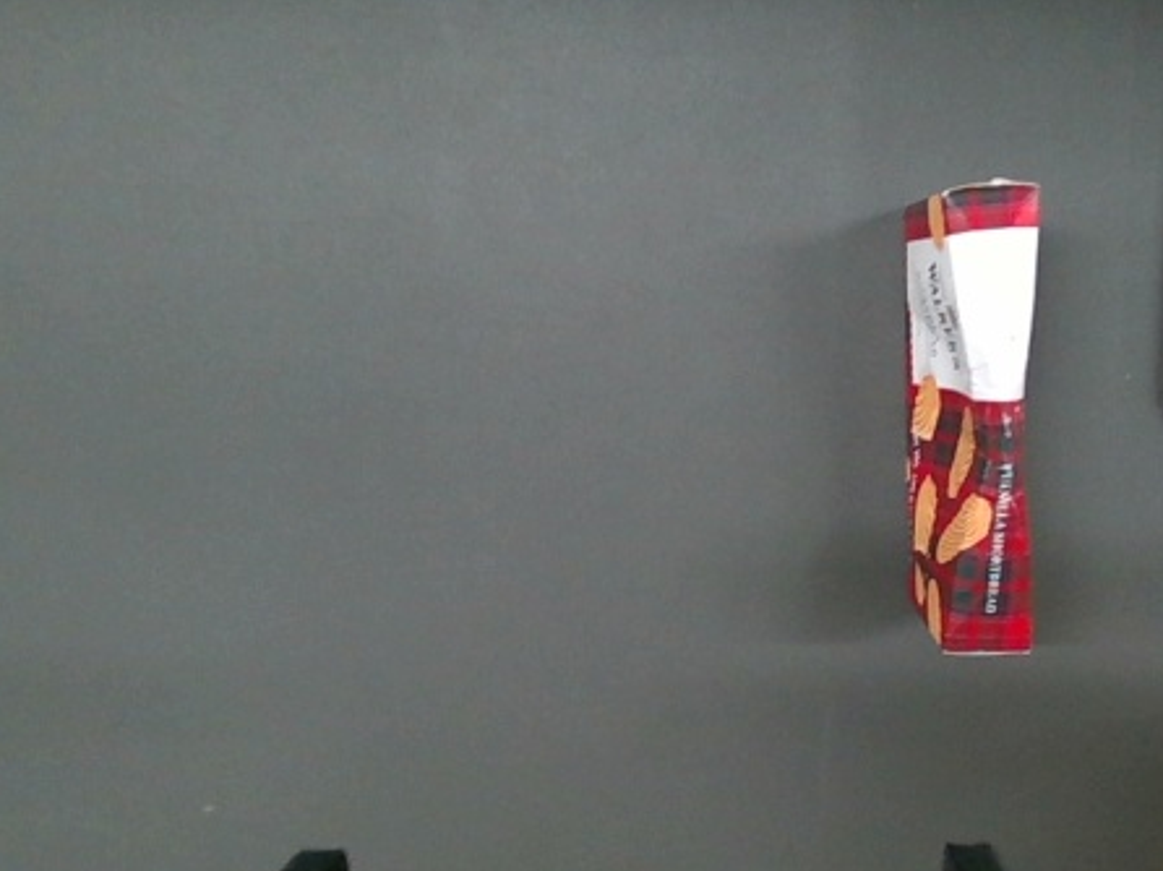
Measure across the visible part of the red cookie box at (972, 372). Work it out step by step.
Real size ≈ 21.1 cm
Edges: (972, 183), (972, 655)
Apparent size = 655 − 183 = 472 px
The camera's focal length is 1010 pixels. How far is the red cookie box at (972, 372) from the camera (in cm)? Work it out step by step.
Distance = focal length × real size / apparent size = 1010 × 21.1 / 472 = 45.2 cm
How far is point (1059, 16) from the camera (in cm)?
50.1
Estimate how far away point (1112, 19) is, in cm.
50.0
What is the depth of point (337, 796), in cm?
61.7
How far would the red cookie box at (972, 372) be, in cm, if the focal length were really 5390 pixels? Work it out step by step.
Distance = focal length × real size / apparent size = 5390 × 21.1 / 472 = 241.0 cm
